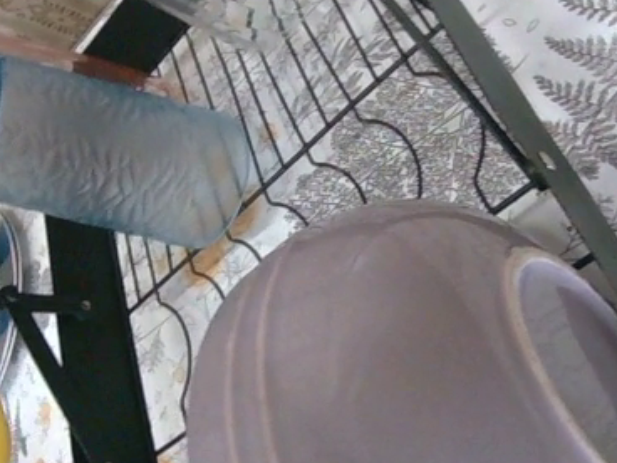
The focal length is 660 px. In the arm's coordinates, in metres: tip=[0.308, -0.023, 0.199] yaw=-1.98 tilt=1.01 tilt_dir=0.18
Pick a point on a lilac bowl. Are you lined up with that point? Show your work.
Lilac bowl: at (419, 398)
Going straight down, the gripper lands at: (507, 403)
Offset right in the picture ≈ -0.014 m
Offset up in the picture ≈ 0.002 m
Picture right, in the arm's axes = (cos(yaw), sin(yaw)) = (cos(-1.98), sin(-1.98)) = (-0.398, -0.917)
Picture up, in the arm's axes = (-sin(yaw), cos(yaw)) = (0.917, -0.398)
Move = offset right · picture right + offset up · picture up = -0.014 · (-0.398, -0.917) + 0.002 · (0.917, -0.398) = (0.007, 0.012) m
Target = tip + move = (0.308, -0.023) + (0.007, 0.012) = (0.315, -0.011) m
Distance to move = √(0.007² + 0.012²) = 0.014 m
Lined up (within 0.02 m)? 0.014 < 0.02, so yes
